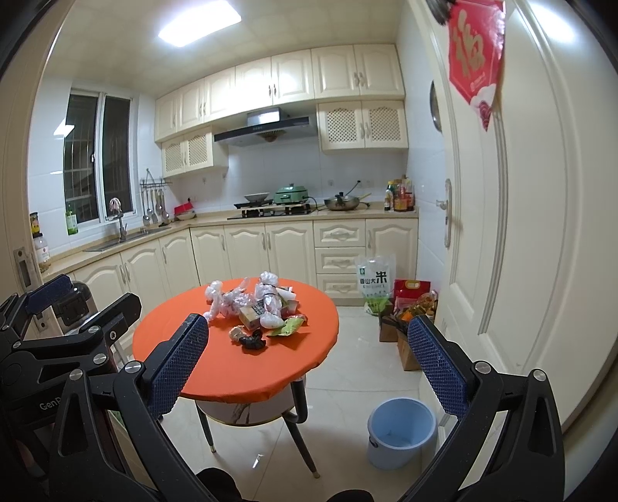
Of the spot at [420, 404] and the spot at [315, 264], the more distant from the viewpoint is the spot at [315, 264].
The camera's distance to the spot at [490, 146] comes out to 0.39 m.
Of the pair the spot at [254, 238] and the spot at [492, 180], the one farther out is the spot at [254, 238].
